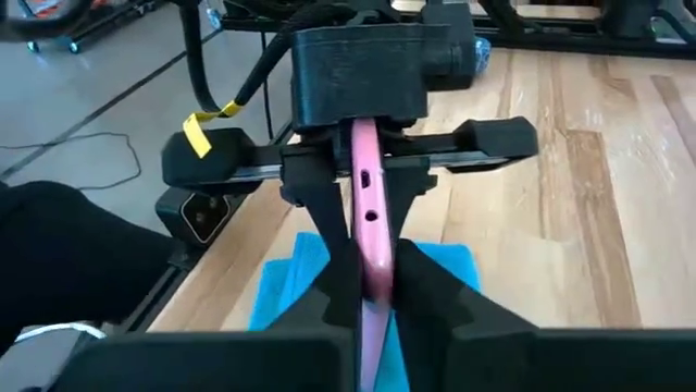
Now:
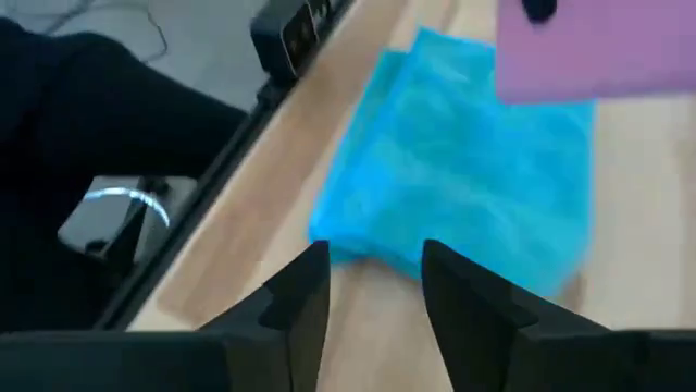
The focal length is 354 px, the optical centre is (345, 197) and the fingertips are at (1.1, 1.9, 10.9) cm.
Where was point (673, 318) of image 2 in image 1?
out of view
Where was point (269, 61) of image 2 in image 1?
[176, 231]
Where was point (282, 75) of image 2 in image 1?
[189, 243]
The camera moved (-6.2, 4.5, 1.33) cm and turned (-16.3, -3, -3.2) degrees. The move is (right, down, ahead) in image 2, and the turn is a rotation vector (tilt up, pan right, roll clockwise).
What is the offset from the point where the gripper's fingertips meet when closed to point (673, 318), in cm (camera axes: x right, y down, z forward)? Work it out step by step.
In image 1: out of view, so can't triangulate
Depth by eye ≈ 18.7 cm
Right of the camera ≈ 17.5 cm
Down from the camera ≈ 6.5 cm
Offset = (right, down, depth) − fingertips = (17.5, 6.5, 18.7) − (1.1, 1.9, 10.9) = (16.4, 4.6, 7.8) cm
Between the fingers? no
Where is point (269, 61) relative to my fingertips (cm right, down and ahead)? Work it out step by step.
In image 1: (176, 231)
Lens distortion: small
Corrected for the turn = (176, 231) rotated by (16.3, 3, 3.2) degrees = (197, 121)
Parallax in x = 197 − 269 = -72 px
Pixels from centre = 197 − 345 = -148 px
Depth = (focal length × move right − pixels from centre × move ahead) ÷ parallax = (354 × (-6.2) − (-148) × 1.33) ÷ (-72) = (-2194.8 − (-196.84)) ÷ (-72) = -1997.96 ÷ (-72) = 27.7 cm
Right of the camera = (x − centre x) × depth ÷ focal length = (269 − 345) × 27.7 ÷ 354 = -5.9 cm
Down from the camera = (y − centre y) × depth ÷ focal length = (61 − 197) × 27.7 ÷ 354 = -10.6 cm
Offset = (right, down, depth) − fingertips = (-5.9, -10.6, 27.7) − (1.1, 1.9, 10.9) = (-7.0, -12.5, 16.8) cm
Between the fingers? no
